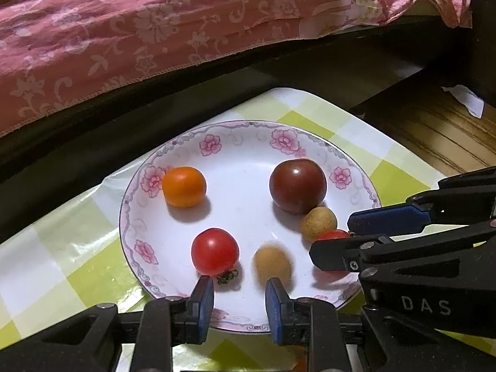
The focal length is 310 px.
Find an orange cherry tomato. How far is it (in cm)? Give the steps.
Pixel: (184, 187)
Endpoints: (162, 191), (206, 183)
Span in pixels = sqrt((206 - 162)^2 + (191 - 183)^2) = 45 px
True span: about 3.2 cm
Depth = focal length * true span / span in pixels = 310 * 3.2 / 45 = 22.0 cm
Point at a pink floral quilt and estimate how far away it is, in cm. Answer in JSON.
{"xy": [112, 25], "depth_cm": 20.1}
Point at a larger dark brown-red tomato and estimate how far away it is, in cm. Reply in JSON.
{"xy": [297, 185], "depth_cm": 21.0}
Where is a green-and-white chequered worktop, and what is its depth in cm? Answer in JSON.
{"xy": [28, 277], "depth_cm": 19.3}
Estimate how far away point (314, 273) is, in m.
0.201
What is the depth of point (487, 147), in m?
0.773
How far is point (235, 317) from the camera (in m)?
0.172
